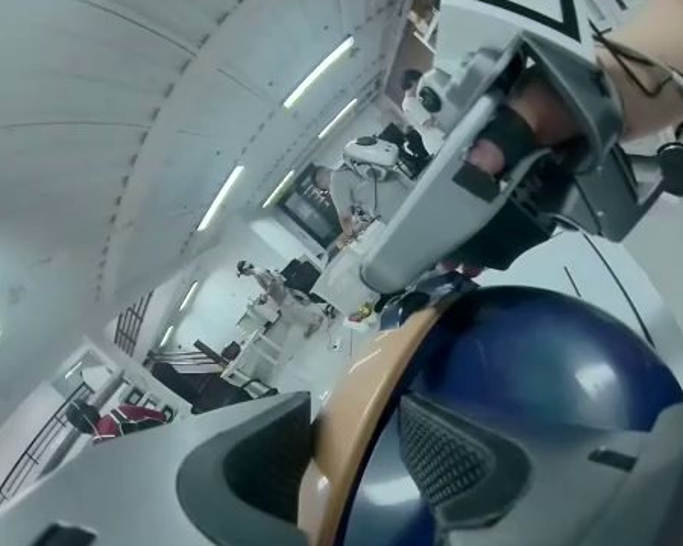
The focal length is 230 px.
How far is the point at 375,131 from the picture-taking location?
208.81 inches

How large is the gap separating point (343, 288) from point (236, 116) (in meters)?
2.64

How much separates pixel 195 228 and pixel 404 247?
190.37 inches

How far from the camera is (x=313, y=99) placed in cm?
369.6

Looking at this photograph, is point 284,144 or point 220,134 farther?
point 284,144

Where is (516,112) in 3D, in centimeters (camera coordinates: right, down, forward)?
(7.2, -6.9, 7.0)

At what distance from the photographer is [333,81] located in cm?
354.0

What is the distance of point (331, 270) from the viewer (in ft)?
5.60

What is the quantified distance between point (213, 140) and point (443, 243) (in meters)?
3.37

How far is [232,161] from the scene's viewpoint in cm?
337.4

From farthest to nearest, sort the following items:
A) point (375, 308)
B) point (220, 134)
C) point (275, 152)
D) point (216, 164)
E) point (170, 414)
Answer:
1. point (275, 152)
2. point (216, 164)
3. point (220, 134)
4. point (170, 414)
5. point (375, 308)

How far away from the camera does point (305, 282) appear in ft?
10.42

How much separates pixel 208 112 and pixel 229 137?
75.2 centimetres

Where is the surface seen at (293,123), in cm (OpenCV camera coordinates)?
(-94.2, -289.4, 399.0)

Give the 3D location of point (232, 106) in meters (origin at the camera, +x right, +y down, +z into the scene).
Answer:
(-1.300, -1.980, 2.275)

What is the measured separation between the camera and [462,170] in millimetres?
78

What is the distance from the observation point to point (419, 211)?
88 mm

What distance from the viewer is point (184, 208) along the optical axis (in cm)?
314.7

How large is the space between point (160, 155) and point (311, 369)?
2983 millimetres

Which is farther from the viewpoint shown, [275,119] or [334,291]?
[275,119]

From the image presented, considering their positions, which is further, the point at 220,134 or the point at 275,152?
the point at 275,152

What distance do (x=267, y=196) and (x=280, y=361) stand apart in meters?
3.77

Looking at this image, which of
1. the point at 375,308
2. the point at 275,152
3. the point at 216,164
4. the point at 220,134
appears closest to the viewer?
the point at 375,308
